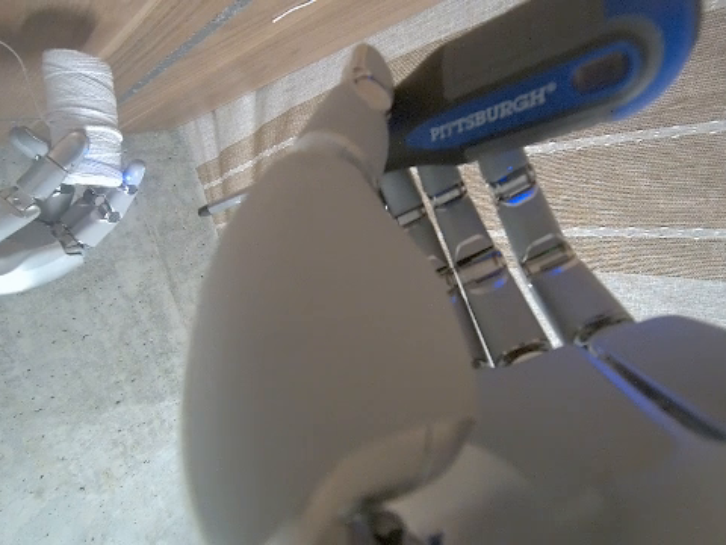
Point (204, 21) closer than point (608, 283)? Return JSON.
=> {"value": true}
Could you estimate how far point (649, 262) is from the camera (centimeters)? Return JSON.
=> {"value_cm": 42.1}
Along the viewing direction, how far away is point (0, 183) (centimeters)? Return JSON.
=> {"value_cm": 68.7}
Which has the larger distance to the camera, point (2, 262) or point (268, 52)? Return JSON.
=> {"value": "point (268, 52)"}
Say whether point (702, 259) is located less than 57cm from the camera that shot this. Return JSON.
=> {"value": true}
